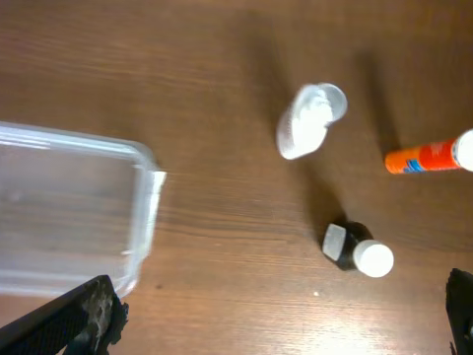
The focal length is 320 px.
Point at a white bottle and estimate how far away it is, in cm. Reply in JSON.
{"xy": [317, 108], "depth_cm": 25.8}
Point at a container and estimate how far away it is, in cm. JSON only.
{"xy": [57, 187], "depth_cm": 35.1}
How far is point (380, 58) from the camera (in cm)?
40.0
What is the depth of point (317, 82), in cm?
38.9
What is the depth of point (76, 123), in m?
0.355
